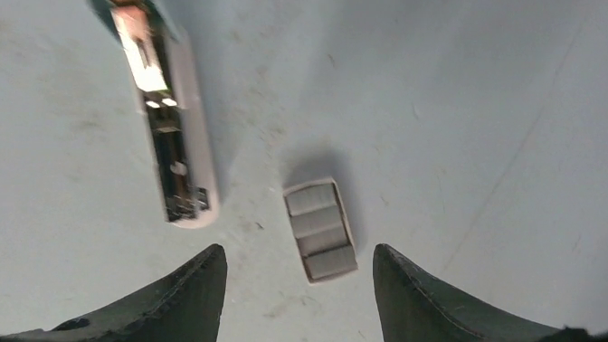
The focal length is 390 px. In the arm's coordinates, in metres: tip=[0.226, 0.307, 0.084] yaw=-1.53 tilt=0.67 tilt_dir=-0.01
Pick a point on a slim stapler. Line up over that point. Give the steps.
Slim stapler: pixel (175, 152)
Spot straight below the gripper: (294, 210)
Error right in the picture ≈ -0.058 m
Error up in the picture ≈ 0.036 m
Picture right, in the arm's axes = (cos(yaw), sin(yaw)) = (cos(-1.53), sin(-1.53)) = (0.041, -0.999)
Picture up, in the arm's axes = (-sin(yaw), cos(yaw)) = (0.999, 0.041)
Move = error right * picture right + error up * picture up = -0.058 * (0.041, -0.999) + 0.036 * (0.999, 0.041) = (0.034, 0.059) m
New position = tip + move = (0.226, 0.307) + (0.034, 0.059) = (0.260, 0.366) m
Length of the move = sqrt(0.034^2 + 0.059^2) = 0.068 m
Lined up already (within 0.02 m)? 0.068 >= 0.02, so no
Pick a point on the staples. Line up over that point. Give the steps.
Staples: pixel (319, 229)
Spot straight below the gripper: (294, 210)
Error right in the picture ≈ 0.015 m
Error up in the picture ≈ -0.012 m
Picture right, in the arm's axes = (cos(yaw), sin(yaw)) = (cos(-1.53), sin(-1.53)) = (0.041, -0.999)
Picture up, in the arm's axes = (-sin(yaw), cos(yaw)) = (0.999, 0.041)
Move = error right * picture right + error up * picture up = 0.015 * (0.041, -0.999) + (-0.012) * (0.999, 0.041) = (-0.011, -0.015) m
New position = tip + move = (0.226, 0.307) + (-0.011, -0.015) = (0.215, 0.292) m
Length of the move = sqrt((-0.011)^2 + (-0.015)^2) = 0.019 m
Lined up already (within 0.02 m)? 0.019 < 0.02, so yes
